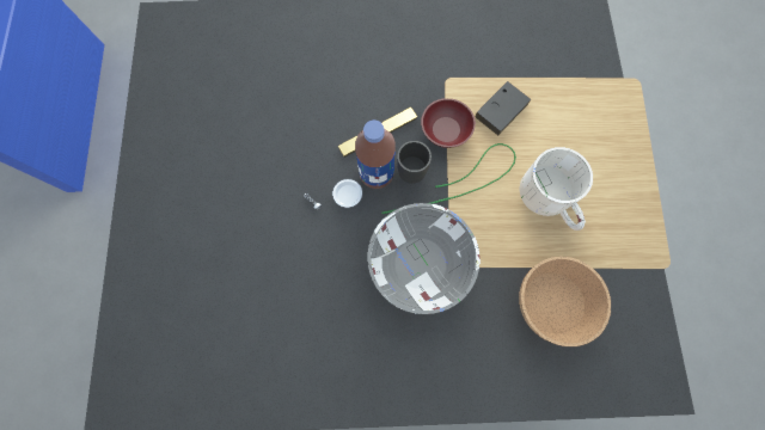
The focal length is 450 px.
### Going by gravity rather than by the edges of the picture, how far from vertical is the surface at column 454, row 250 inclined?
48 degrees

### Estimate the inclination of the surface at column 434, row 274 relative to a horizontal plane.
0 degrees

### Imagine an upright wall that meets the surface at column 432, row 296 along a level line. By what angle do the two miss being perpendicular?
42 degrees

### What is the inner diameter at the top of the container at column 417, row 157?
2.0 inches

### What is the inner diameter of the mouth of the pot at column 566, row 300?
5.0 inches

